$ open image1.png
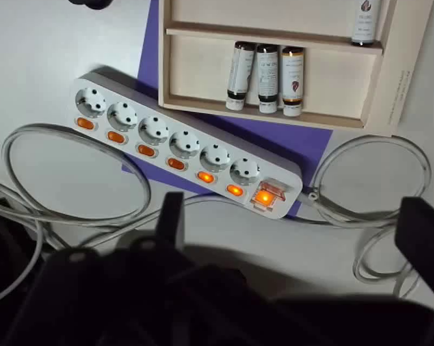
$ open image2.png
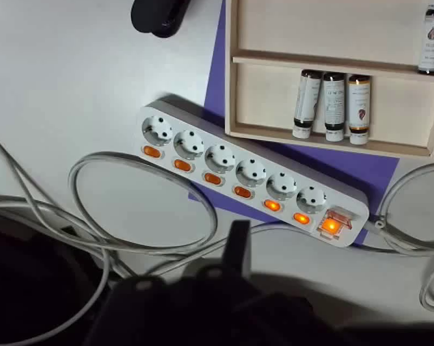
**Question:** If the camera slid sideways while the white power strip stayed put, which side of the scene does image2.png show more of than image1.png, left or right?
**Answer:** left

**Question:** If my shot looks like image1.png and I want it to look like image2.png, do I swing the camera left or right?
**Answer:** left

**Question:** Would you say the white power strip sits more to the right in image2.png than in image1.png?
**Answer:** yes

